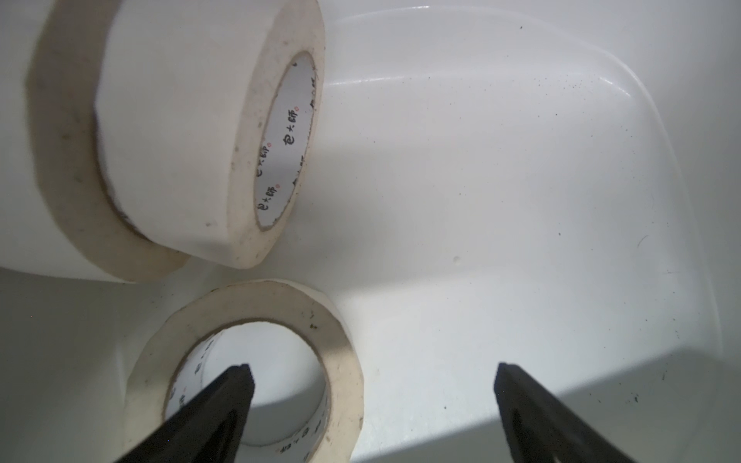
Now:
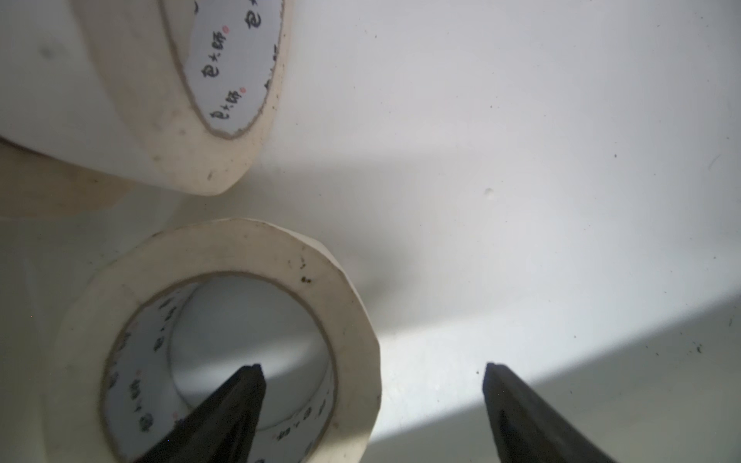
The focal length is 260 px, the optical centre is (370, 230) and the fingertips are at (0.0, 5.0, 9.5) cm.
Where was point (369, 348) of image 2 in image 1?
[356, 380]
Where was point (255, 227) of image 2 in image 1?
[281, 287]
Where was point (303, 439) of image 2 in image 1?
[301, 451]
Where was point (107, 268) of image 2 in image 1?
[179, 312]
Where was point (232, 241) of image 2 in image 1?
[264, 296]
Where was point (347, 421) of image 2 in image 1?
[336, 436]
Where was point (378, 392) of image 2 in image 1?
[361, 415]
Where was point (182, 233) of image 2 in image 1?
[231, 289]
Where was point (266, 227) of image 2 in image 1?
[288, 287]
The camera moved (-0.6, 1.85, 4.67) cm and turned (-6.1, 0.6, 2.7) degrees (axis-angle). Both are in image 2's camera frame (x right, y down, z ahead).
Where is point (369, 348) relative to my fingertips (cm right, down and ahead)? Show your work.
Match in image 1: (356, 380)
Lens distortion: small
Corrected for the turn = (356, 380) rotated by (6.1, -0.6, -2.7) degrees = (360, 346)
Disparity in x = 360 - 369 = -9 px, too small to triangulate
Depth: about 9.3 cm
Right of the camera: about 0.0 cm
Down from the camera: about 4.0 cm
Offset = (right, down, depth) - fingertips = (0.0, 4.0, 9.3) - (0.0, 5.0, 9.5) = (0.0, -1.0, -0.2) cm
Between the fingers? maybe
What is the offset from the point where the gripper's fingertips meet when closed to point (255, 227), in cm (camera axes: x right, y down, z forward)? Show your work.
Match in image 1: (281, 287)
Lens distortion: small, but non-square pixels can throw off triangulation
Depth: about 9.0 cm
Right of the camera = (x - centre x) * depth / focal length = (255 - 370) * 9.0 / 260 = -4.0 cm
Down from the camera = (y - centre y) * depth / focal length = (227 - 230) * 9.0 / 260 = -0.1 cm
Offset = (right, down, depth) - fingertips = (-4.0, -0.1, 9.0) - (0.0, 5.0, 9.5) = (-4.0, -5.1, -0.5) cm
Between the fingers? no
